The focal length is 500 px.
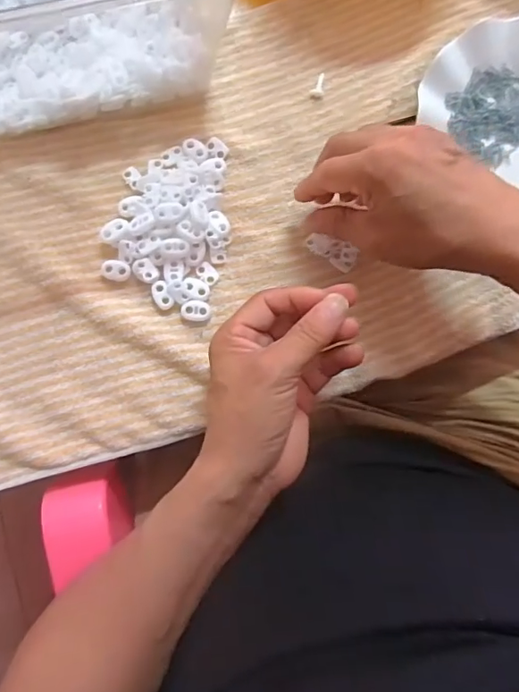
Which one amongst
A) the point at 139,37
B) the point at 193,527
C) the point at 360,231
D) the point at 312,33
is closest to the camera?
the point at 193,527

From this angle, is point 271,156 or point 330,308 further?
point 271,156

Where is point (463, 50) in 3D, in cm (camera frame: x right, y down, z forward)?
(15.7, -23.3, 39.7)

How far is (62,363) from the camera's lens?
1.161 feet

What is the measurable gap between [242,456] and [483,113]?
1.081ft

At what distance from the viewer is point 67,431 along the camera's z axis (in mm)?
352

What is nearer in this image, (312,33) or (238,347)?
(238,347)

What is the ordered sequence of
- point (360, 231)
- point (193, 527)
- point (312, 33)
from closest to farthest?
point (193, 527) < point (360, 231) < point (312, 33)

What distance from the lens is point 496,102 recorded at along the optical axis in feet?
1.345

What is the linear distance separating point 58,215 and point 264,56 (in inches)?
8.36

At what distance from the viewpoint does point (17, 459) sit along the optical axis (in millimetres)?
345

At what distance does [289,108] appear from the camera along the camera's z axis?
15.59 inches

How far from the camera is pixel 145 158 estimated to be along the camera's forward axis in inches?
14.84

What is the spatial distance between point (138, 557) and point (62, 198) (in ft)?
0.847

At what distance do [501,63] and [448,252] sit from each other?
22.1cm

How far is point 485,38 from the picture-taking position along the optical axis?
1.314 feet

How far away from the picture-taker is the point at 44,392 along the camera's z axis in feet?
1.148

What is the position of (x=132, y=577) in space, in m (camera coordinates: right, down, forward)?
(-0.076, 0.133, 0.293)

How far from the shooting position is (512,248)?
0.949ft

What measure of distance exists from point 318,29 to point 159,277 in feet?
0.813

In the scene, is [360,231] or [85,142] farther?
[85,142]

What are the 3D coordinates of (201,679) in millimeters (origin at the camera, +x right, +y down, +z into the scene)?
(-34, 179, 282)

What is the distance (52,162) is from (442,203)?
0.922 ft
